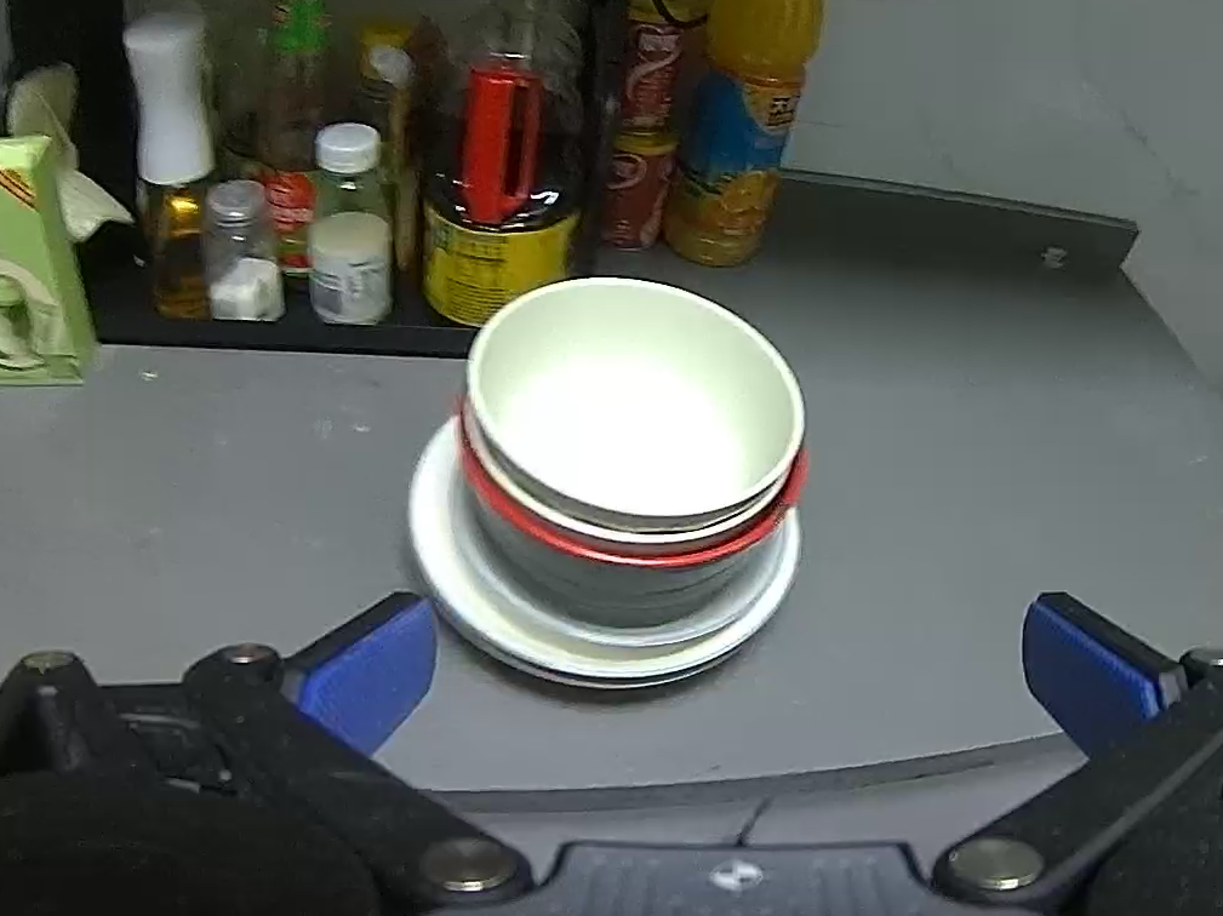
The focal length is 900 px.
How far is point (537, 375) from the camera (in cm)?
42.0
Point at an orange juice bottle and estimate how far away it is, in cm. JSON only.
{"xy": [765, 22], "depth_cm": 56.3}
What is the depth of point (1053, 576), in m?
0.535
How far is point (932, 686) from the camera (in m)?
0.458
